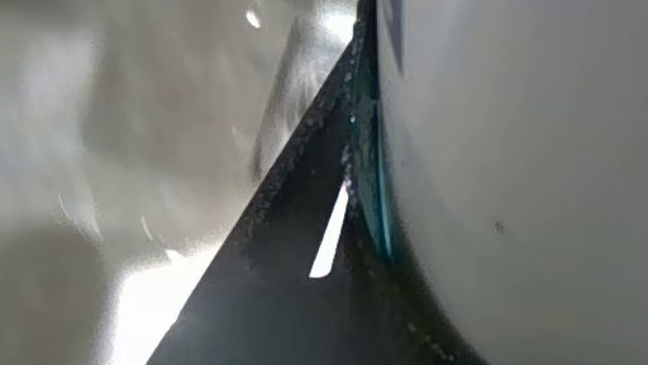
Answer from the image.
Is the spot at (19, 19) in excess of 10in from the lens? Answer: Yes.
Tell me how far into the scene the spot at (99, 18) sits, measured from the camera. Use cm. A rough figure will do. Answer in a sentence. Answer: The range from the camera to the spot at (99, 18) is 53cm.
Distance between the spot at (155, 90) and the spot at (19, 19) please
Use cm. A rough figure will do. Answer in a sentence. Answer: Measured point to point, the spot at (155, 90) and the spot at (19, 19) are 9cm apart.
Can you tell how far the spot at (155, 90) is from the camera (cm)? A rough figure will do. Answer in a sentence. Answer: The camera is separated from the spot at (155, 90) by 52cm.
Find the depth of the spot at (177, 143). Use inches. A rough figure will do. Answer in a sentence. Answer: The range from the camera to the spot at (177, 143) is 20in.
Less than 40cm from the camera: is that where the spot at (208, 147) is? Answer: No.
